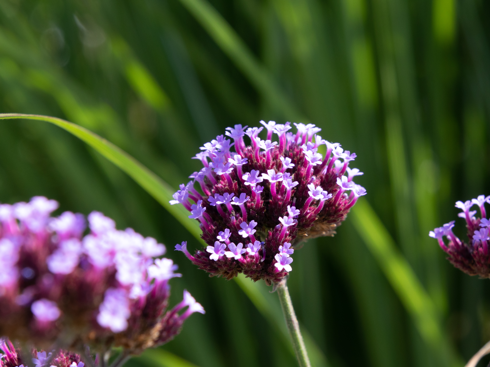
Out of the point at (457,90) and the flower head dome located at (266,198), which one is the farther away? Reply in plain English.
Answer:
My answer is the point at (457,90).
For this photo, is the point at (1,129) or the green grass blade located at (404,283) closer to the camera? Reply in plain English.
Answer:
Looks like the green grass blade located at (404,283).
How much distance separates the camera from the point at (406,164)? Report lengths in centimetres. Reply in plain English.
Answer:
The point at (406,164) sits about 25.9 centimetres away.
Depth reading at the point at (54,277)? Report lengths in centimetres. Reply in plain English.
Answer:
Somewhere near 11.4 centimetres.
